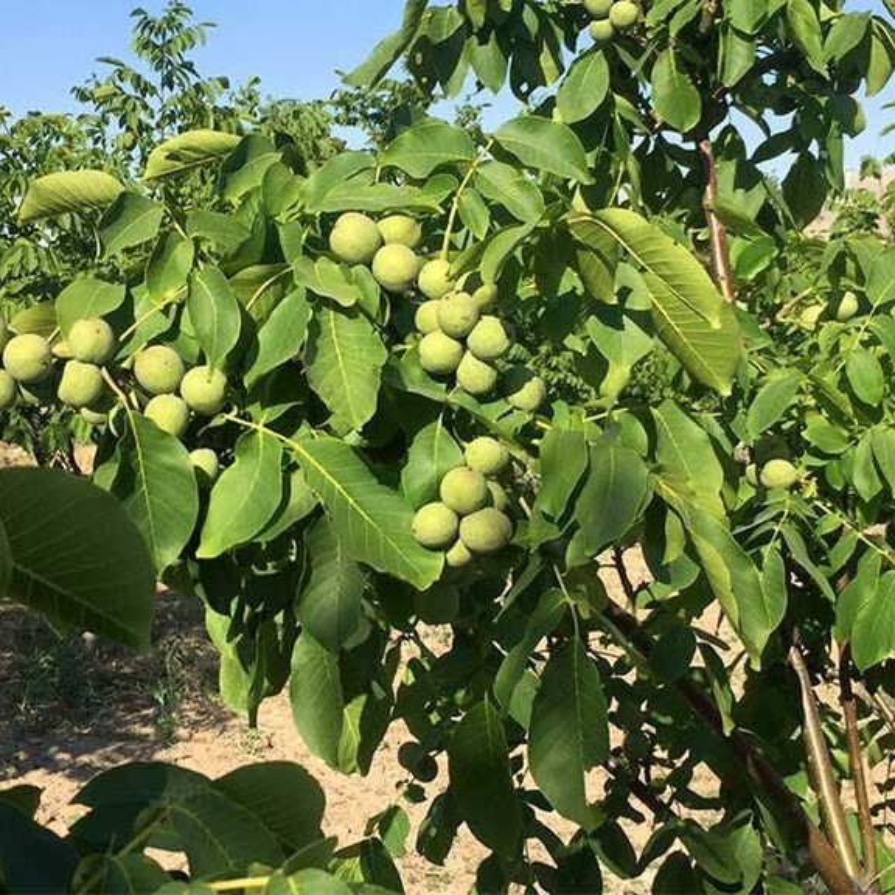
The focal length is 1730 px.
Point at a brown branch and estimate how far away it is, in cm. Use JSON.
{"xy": [858, 768], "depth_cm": 201.6}
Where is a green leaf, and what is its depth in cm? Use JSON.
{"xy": [569, 732], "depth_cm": 143.5}
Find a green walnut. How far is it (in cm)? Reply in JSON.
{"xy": [487, 530], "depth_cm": 143.8}
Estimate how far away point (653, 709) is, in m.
1.949
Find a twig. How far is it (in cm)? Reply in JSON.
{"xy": [822, 769], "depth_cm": 190.0}
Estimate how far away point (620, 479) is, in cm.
142.7
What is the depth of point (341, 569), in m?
1.396
